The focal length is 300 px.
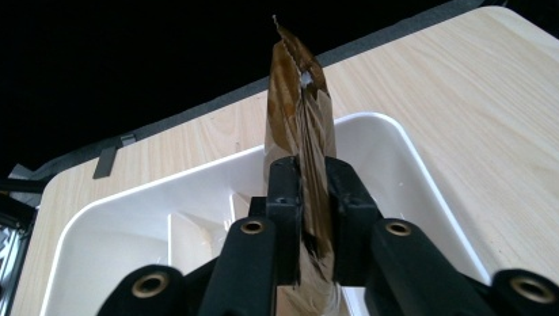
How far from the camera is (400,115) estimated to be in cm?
30.0

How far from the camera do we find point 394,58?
0.344 metres

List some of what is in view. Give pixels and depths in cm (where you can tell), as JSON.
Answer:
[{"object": "pouch", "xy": [297, 91]}, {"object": "tray", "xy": [405, 151], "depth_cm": 18.1}]

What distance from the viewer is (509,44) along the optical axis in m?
0.315

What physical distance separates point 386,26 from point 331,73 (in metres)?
0.917

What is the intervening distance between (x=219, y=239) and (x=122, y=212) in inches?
3.28

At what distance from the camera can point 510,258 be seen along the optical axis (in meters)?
0.209

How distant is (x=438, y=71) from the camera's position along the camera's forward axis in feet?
1.047

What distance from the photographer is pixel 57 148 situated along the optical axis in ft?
3.669

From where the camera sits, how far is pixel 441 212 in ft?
0.502

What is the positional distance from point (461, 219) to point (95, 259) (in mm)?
280

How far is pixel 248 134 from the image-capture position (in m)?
0.334

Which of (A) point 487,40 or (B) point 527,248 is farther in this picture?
(A) point 487,40

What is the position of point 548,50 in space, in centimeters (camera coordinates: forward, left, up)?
(29.8, -27.3, 10.9)

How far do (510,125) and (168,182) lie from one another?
29.6cm

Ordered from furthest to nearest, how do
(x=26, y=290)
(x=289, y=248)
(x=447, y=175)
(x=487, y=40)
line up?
(x=487, y=40) → (x=26, y=290) → (x=447, y=175) → (x=289, y=248)

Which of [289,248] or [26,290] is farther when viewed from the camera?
[26,290]

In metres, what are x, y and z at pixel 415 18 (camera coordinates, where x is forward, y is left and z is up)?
(1.122, -0.521, 0.535)
